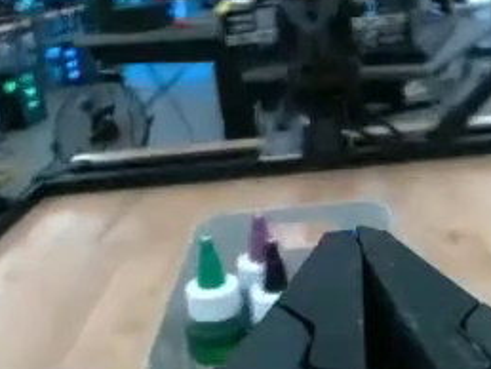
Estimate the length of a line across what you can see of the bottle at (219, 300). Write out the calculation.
Actual size: about 2.8 cm
Edge pixels: (187, 302), (242, 299)
Size in pixels = sqrt((242 - 187)^2 + (302 - 299)^2) = 55 px
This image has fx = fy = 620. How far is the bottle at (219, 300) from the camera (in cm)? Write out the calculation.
Distance from the camera = focal length * actual size / size in pixels = 620 * 2.8 / 55 = 31.6 cm
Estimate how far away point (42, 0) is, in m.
5.191
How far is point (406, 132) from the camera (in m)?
0.823
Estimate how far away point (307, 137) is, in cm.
78.1
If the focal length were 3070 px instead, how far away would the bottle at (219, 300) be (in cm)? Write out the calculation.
Distance from the camera = focal length * actual size / size in pixels = 3070 * 2.8 / 55 = 156.3 cm
